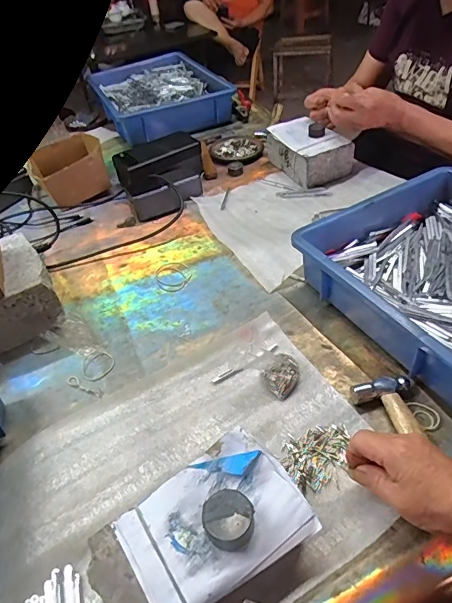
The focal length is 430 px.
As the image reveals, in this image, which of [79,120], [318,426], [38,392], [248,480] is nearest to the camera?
[248,480]

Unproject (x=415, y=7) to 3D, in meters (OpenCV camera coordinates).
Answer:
(0.335, -0.520, 0.754)

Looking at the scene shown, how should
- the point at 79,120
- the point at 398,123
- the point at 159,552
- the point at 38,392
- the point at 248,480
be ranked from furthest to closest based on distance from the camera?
1. the point at 79,120
2. the point at 398,123
3. the point at 38,392
4. the point at 248,480
5. the point at 159,552

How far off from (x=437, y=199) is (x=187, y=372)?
446 millimetres

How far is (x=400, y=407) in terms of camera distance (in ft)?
1.392

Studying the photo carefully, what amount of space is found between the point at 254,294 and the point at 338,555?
1.062 ft

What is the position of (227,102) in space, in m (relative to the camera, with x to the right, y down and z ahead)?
(0.003, -0.439, 0.940)

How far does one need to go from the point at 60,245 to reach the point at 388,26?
73.6 centimetres

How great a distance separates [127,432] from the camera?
43.4 cm

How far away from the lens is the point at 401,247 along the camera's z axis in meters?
0.581

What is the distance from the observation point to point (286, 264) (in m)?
0.589

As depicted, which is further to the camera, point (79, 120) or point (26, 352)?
point (79, 120)

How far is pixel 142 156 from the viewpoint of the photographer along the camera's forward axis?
738 mm

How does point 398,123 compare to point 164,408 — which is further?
point 398,123

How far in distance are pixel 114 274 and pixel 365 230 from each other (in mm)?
369

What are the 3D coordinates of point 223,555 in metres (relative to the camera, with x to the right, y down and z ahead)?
(-0.002, 0.191, 0.320)

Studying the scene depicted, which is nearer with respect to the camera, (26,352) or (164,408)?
(164,408)

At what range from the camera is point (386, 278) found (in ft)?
1.802

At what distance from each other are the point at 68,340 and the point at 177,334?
136 millimetres

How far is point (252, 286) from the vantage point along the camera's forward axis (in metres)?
0.590

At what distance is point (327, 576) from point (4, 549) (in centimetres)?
27.0

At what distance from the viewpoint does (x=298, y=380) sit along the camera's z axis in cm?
47.0

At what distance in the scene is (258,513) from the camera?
0.340 metres
